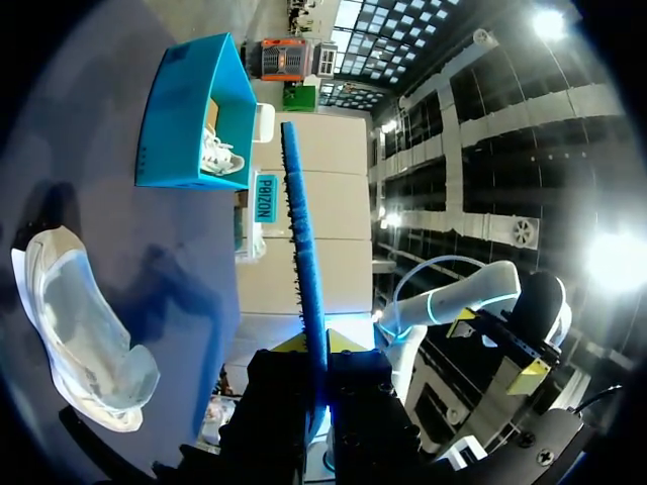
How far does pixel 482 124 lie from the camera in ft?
10.911

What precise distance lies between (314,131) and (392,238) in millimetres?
5536

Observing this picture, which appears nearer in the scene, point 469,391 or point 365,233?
point 365,233

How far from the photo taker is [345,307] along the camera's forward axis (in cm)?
224.6

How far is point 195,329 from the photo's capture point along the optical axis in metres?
0.505

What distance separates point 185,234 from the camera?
0.472m

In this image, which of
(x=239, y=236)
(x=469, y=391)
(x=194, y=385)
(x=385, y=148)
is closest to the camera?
(x=194, y=385)

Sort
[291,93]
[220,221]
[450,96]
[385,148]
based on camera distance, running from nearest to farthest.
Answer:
[220,221] < [450,96] < [291,93] < [385,148]

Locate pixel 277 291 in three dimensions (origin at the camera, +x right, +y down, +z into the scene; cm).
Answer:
(-47.0, 46.8, 221.6)

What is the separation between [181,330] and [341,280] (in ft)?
6.374

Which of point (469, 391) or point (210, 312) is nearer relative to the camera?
point (210, 312)

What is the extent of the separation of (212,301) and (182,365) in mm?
296

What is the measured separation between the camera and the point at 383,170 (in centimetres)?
719.8

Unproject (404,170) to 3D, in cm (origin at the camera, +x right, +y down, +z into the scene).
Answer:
(272.9, -254.1, 631.7)

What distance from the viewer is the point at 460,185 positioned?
4.359 metres

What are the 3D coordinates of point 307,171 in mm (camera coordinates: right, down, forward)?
(-158, -875, 2337)

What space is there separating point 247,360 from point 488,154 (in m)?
5.958

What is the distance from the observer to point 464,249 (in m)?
4.395

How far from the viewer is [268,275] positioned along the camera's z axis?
7.250ft

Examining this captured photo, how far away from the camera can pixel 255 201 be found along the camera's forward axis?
1658 mm

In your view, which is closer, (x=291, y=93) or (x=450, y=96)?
(x=450, y=96)

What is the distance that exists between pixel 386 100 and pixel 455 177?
4428 mm

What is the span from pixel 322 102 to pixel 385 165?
11.376 feet
